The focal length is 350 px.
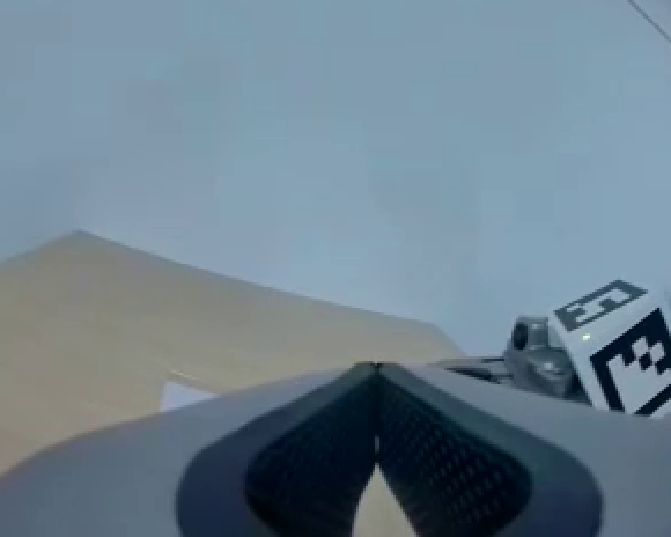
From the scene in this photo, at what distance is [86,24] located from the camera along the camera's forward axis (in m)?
0.617

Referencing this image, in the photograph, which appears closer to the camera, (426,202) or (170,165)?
(170,165)

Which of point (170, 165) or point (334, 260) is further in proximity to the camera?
point (334, 260)

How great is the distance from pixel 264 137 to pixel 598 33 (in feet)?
3.830

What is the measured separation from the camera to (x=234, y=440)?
75 millimetres

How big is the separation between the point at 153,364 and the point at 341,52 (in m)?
0.755

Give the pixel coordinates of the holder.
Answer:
[193,394]

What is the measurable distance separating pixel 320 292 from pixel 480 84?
0.718 m

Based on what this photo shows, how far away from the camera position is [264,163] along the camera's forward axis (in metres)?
0.797

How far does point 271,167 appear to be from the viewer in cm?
80.2

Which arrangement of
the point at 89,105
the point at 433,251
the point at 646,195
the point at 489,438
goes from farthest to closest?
the point at 646,195, the point at 433,251, the point at 89,105, the point at 489,438

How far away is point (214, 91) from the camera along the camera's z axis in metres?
0.724

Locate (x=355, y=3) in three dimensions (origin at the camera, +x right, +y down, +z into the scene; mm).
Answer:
(38, -646, 697)

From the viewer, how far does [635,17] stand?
2.675ft

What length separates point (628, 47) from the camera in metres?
0.850

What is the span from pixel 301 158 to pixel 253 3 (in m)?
0.399

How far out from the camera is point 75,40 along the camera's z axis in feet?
2.051

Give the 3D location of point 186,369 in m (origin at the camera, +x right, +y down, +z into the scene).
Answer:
(-0.212, 0.148, 0.493)
